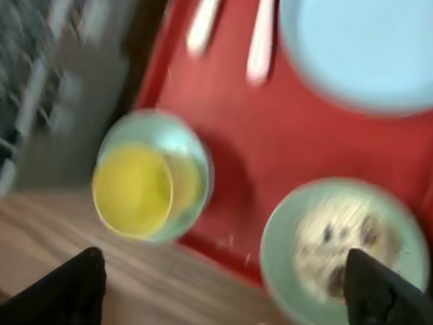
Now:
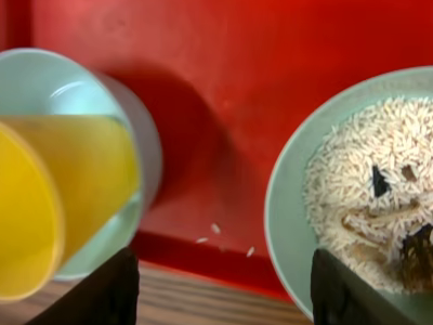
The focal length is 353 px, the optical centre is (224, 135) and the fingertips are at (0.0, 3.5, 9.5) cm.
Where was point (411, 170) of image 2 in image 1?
[346, 231]
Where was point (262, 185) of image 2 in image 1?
[265, 220]
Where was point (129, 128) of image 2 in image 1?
[201, 167]
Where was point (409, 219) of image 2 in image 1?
[338, 258]
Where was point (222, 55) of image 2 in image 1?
[262, 143]
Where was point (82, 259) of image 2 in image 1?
[159, 233]
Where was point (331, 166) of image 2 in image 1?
[306, 219]
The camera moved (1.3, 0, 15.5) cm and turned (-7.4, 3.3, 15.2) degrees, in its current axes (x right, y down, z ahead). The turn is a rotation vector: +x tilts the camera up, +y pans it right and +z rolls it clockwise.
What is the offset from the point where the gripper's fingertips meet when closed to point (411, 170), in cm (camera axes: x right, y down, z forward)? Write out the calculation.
In image 1: (346, 231)
Lens distortion: small
Corrected for the turn = (346, 231) rotated by (7.4, -3.3, -15.2) degrees = (336, 152)
Shift in x = 336 − 411 = -75 px
Pixels from centre = 336 − 224 = 112 px
Depth = (focal length × move right − pixels from centre × move ahead) / shift = (353 × 1.3 − 112 × 15.5) / (-75) = (458.9 − 1736) / (-75) = -1277.1 / (-75) = 17.0 cm
Right of the camera = (x − centre x) × depth / focal length = (411 − 224) × 17.0 / 353 = 9.0 cm
Down from the camera = (y − centre y) × depth / focal length = (170 − 135) × 17.0 / 353 = 1.7 cm
Offset = (right, down, depth) − fingertips = (9.0, 1.7, 17.0) − (0.0, 3.5, 9.5) = (9.0, -1.8, 7.5) cm
If I closed now, would that point be between the fingertips? no
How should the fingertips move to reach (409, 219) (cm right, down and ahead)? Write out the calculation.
In image 1: (338, 258)
Lens distortion: small
Corrected for the turn = (338, 258) rotated by (7.4, -3.3, -15.2) degrees = (334, 178)
Shift in x = 334 − 409 = -75 px
Pixels from centre = 334 − 224 = 110 px
Depth = (focal length × move right − pixels from centre × move ahead) / shift = (353 × 1.3 − 110 × 15.5) / (-75) = (458.9 − 1705) / (-75) = -1246.1 / (-75) = 16.6 cm
Right of the camera ≈ 8.9 cm
Down from the camera ≈ 4.0 cm
Offset = (right, down, depth) − fingertips = (8.9, 4.0, 16.6) − (0.0, 3.5, 9.5) = (8.9, 0.5, 7.1) cm
If I closed now, would that point be between the fingertips? no
